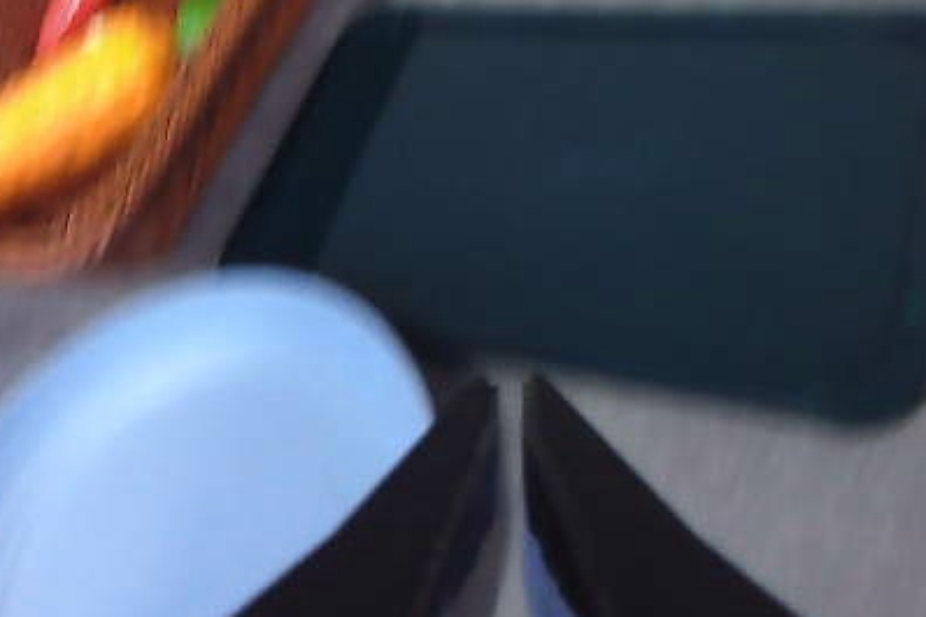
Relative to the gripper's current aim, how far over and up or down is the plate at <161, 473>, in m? You'd go 0.119m to the left and 0.162m down.
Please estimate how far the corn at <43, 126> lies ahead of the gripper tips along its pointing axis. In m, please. Still 0.320m.
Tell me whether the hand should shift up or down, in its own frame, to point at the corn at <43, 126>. Go down.
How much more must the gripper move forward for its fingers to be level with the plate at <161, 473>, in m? Roughly 0.195m.
